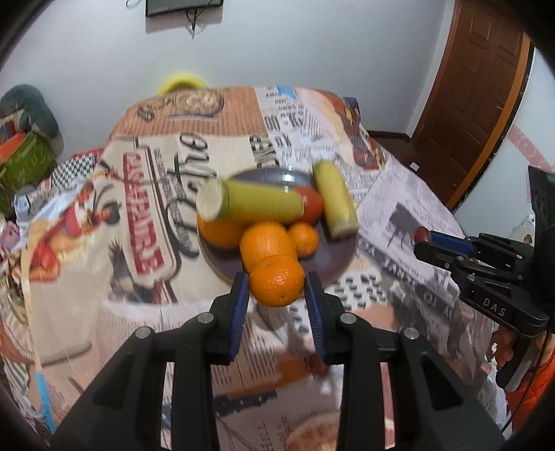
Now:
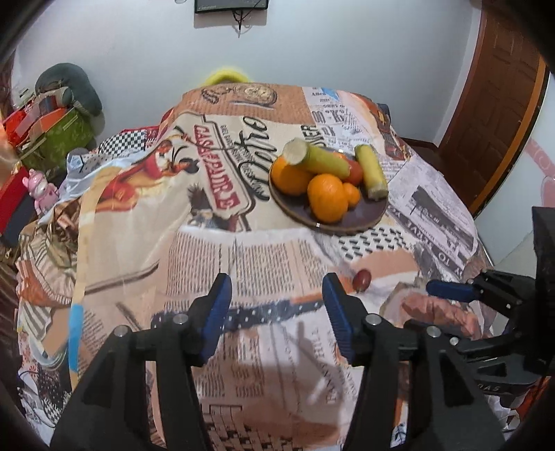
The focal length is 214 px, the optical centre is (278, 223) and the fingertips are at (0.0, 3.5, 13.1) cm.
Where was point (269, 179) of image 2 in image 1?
[197, 226]
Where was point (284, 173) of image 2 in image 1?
[206, 227]
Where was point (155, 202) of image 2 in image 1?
[77, 269]
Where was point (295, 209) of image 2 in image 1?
[230, 267]
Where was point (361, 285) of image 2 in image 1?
[319, 366]
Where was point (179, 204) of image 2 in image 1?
[101, 269]
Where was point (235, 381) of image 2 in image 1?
out of view
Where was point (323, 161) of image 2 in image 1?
[256, 205]
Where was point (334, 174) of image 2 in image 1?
[276, 220]
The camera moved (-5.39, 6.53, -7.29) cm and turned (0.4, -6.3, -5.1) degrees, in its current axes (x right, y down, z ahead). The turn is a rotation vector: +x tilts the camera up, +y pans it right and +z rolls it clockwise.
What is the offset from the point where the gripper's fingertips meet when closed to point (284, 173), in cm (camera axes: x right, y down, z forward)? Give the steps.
Match in image 1: (206, 227)
Lens distortion: small
Without the rotation = (206, 227) rotated by (-0.4, 6.3, 5.1) degrees = (231, 223)
Parallax in x = 231 - 284 = -53 px
Pixels from centre = 231 - 278 = -47 px
Depth = (focal length * move right - pixels from centre * move ahead) / parallax = (214 * (-5.39) - (-47) * (-7.29)) / (-53) = (-1153.46 - 342.63) / (-53) = -1496.09 / (-53) = 28.2 cm
Right of the camera = (x - centre x) * depth / focal length = (284 - 278) * 28.2 / 214 = 0.8 cm
Down from the camera = (y - centre y) * depth / focal length = (173 - 223) * 28.2 / 214 = -6.6 cm
From the fingertips = (right, down, depth) - fingertips = (0.8, -6.6, 28.2) - (0.0, 3.5, 13.1) = (0.8, -10.1, 15.1) cm
Between the fingers? no
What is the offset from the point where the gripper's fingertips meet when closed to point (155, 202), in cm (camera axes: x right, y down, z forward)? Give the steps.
Match in image 1: (77, 269)
Lens distortion: too large to triangulate
Depth by eye: about 26.3 cm
Right of the camera: about -17.2 cm
Down from the camera: about -2.9 cm
From the fingertips = (right, down, depth) - fingertips = (-17.2, -2.9, 26.3) - (0.0, 3.5, 13.1) = (-17.2, -6.4, 13.2) cm
Between the fingers? no
